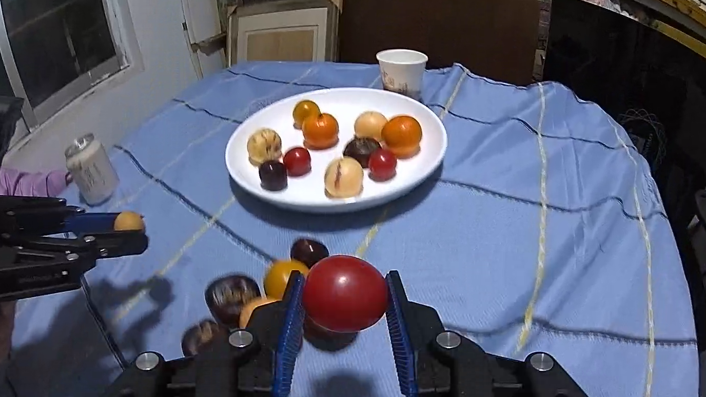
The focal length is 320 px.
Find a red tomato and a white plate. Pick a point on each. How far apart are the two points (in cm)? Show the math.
Red tomato: pixel (345, 293), depth ≈ 10.6 cm
White plate: pixel (426, 172), depth ≈ 29.3 cm
Difference in the image plane ≈ 9.7 cm
Depth difference = 29.3 - 10.6 = 18.7 cm
Straight-line distance = sqrt(difference in the image plane^2 + depth difference^2) = sqrt(9.7^2 + 18.7^2) = 21.1 cm
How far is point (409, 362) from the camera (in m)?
0.07
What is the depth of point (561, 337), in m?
0.19
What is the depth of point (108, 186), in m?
0.36
